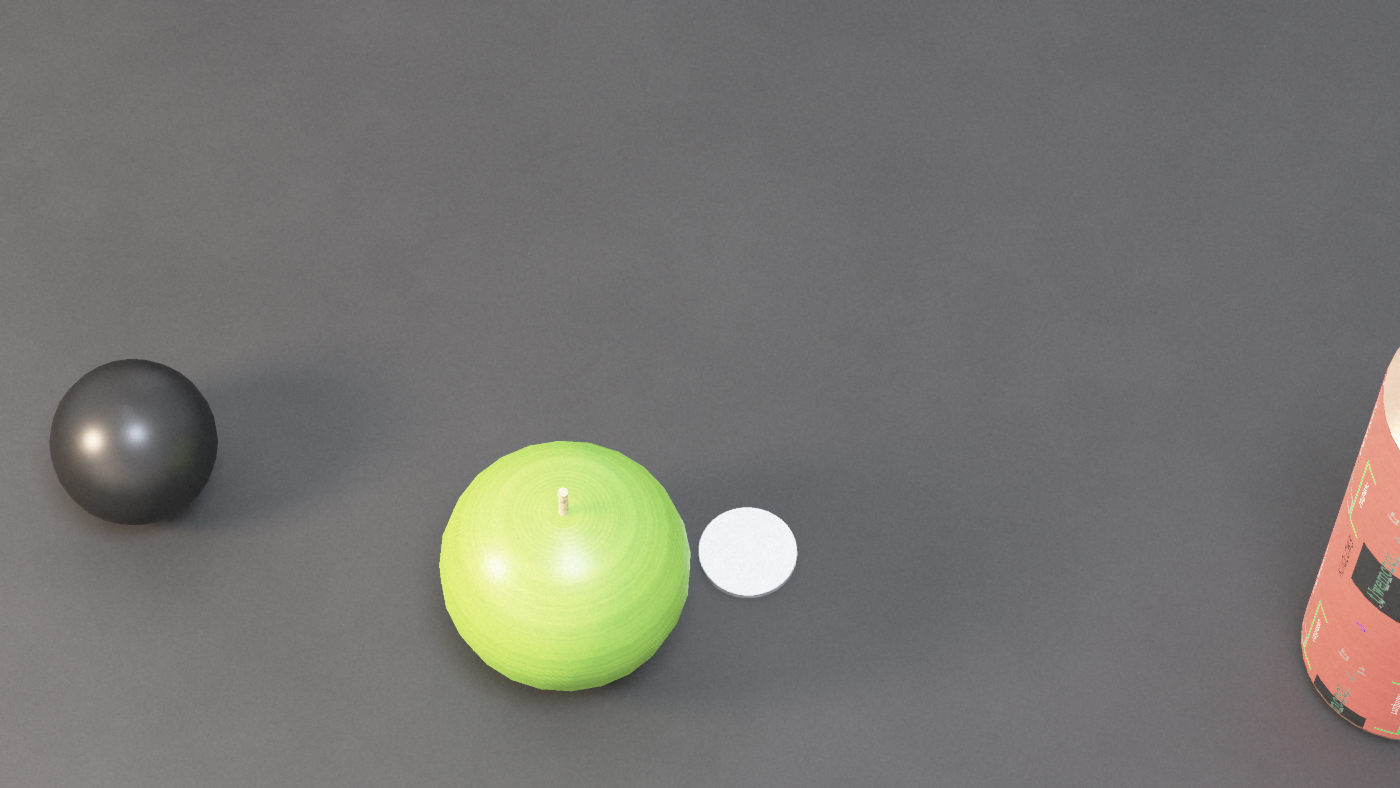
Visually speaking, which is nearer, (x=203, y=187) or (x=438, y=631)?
(x=438, y=631)

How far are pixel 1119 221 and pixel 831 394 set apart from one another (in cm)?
9.7

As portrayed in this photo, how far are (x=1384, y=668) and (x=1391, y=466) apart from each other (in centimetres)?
8.3

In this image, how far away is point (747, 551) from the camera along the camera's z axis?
100.8 centimetres

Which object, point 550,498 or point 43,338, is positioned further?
point 43,338

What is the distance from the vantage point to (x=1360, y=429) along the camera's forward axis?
1030 mm

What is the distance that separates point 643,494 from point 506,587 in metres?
0.042

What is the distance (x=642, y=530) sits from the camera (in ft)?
3.127

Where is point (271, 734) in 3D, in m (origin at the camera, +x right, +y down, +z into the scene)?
(-0.108, 0.086, 0.982)

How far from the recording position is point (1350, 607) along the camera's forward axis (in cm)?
94.5

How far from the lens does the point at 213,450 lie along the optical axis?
0.995 m

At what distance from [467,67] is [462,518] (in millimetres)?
173

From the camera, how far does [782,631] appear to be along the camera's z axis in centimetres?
99.9

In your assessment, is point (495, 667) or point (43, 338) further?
point (43, 338)

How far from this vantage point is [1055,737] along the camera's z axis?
98.5 cm

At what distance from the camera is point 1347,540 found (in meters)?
0.932

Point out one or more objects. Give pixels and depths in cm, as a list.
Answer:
- ball (133,442): 97.7 cm

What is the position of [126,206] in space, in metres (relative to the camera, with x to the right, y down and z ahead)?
(-0.156, -0.051, 1.059)
